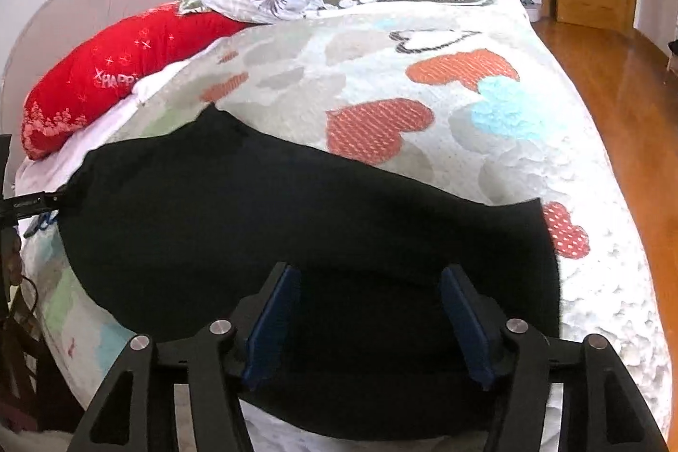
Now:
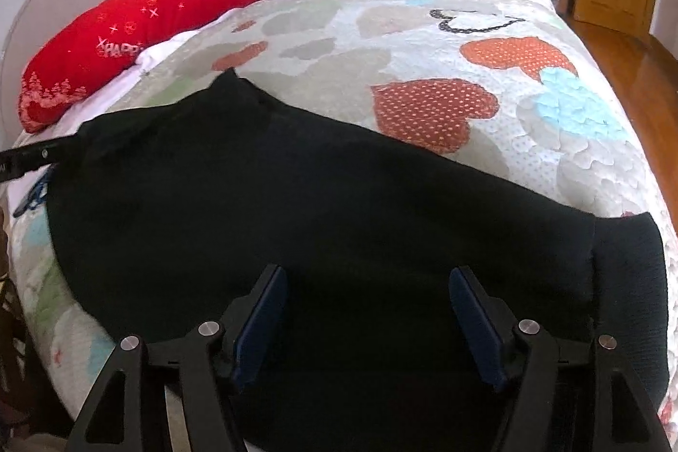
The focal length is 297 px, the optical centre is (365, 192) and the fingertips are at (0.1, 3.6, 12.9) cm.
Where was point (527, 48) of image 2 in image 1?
[471, 61]
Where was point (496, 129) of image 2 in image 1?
[427, 139]
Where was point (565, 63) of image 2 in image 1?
[508, 70]
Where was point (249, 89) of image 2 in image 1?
[226, 121]
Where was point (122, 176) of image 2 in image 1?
[124, 199]
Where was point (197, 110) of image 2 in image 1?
[184, 141]
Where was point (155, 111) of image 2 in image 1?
[151, 141]
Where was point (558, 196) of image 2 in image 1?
[478, 192]
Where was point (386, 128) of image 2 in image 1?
[333, 147]
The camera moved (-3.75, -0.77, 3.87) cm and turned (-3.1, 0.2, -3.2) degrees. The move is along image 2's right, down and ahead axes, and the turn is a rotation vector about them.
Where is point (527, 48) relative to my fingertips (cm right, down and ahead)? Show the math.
In image 1: (471, 61)
Lens distortion: too large to triangulate
Depth ≈ 23.2 cm
Right of the camera ≈ 15.6 cm
Down from the camera ≈ -13.9 cm
Offset = (right, down, depth) - fingertips = (15.6, -13.9, 23.2) - (0.1, 3.6, 12.9) = (15.5, -17.5, 10.3) cm
Between the fingers? no
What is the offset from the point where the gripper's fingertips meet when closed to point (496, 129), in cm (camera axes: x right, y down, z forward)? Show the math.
In image 1: (427, 139)
Lens distortion: too large to triangulate
Depth ≈ 17.7 cm
Right of the camera ≈ 8.5 cm
Down from the camera ≈ -4.1 cm
Offset = (right, down, depth) - fingertips = (8.5, -4.1, 17.7) - (0.1, 3.6, 12.9) = (8.4, -7.7, 4.8) cm
Between the fingers? no
